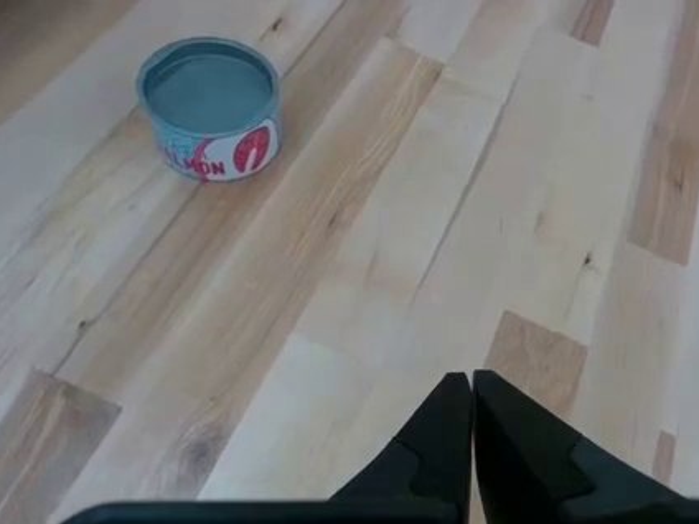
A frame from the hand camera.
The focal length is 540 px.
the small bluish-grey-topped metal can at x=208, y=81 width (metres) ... 0.061
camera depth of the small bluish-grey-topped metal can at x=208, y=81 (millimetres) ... 261
